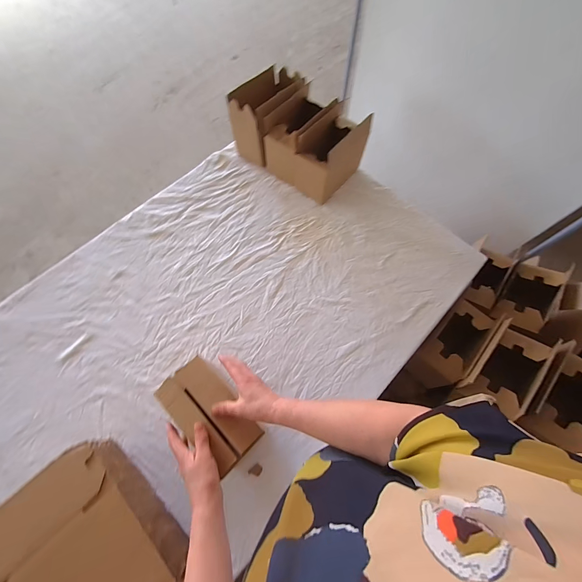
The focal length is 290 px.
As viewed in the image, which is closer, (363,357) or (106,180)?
(363,357)

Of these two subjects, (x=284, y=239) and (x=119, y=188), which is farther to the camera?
(x=119, y=188)

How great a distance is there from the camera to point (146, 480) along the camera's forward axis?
0.595m

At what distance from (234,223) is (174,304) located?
0.285 m

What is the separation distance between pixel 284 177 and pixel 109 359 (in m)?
0.693

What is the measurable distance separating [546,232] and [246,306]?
0.950m

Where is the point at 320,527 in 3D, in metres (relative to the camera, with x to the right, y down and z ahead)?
(0.029, 0.236, 0.291)

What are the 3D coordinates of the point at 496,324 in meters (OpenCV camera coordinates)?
(0.547, 0.090, 0.777)

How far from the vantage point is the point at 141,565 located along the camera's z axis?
1.478 feet

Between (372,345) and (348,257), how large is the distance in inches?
9.82

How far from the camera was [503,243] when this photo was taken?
91.6 centimetres

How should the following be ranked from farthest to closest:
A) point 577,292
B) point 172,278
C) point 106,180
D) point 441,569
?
point 106,180 → point 577,292 → point 172,278 → point 441,569

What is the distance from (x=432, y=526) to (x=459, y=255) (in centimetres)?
75.5

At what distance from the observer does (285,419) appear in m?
0.457

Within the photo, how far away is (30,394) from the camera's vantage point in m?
0.668

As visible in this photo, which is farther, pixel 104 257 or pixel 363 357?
pixel 104 257

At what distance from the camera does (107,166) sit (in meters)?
1.789

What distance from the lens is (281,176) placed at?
90.4 cm

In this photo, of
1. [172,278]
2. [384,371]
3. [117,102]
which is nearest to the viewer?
[384,371]

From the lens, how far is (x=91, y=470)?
0.509 meters

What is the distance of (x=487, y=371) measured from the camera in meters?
0.720

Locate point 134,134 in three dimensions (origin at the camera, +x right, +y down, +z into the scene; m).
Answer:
(-1.005, -1.005, 1.876)

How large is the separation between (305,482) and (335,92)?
230.6 centimetres
